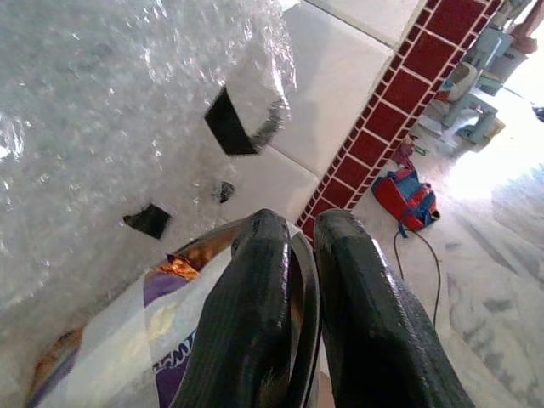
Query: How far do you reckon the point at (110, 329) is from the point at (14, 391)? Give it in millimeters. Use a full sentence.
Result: distance from the point at (110, 329) to the point at (14, 391) is roughly 56 millimeters
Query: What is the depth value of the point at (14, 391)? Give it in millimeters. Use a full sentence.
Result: The scene depth at the point at (14, 391) is 155 millimeters.
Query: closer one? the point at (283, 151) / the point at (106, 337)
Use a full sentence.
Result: From the camera's viewpoint, the closer of the point at (283, 151) and the point at (106, 337) is the point at (106, 337).
